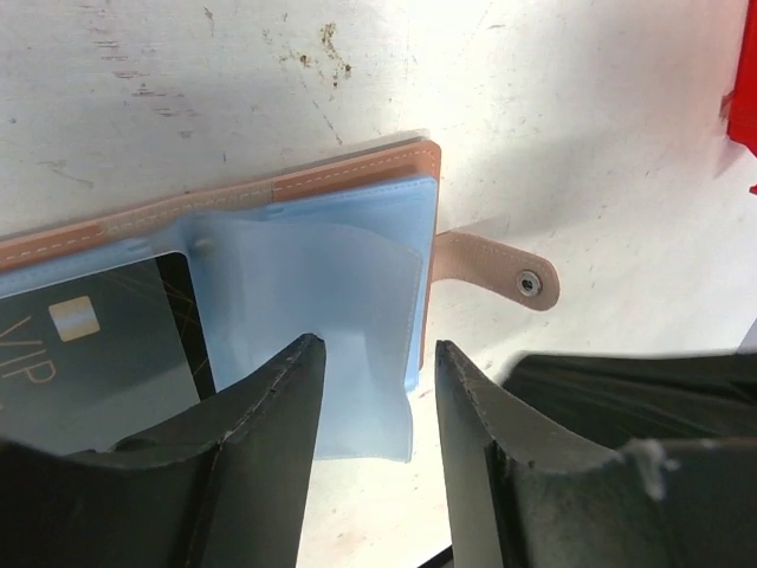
Horizontally, the small metal snap at (528,281) is offset from the gripper to the right.
From the end effector fingertips to the black VIP card it is 3.1 inches.
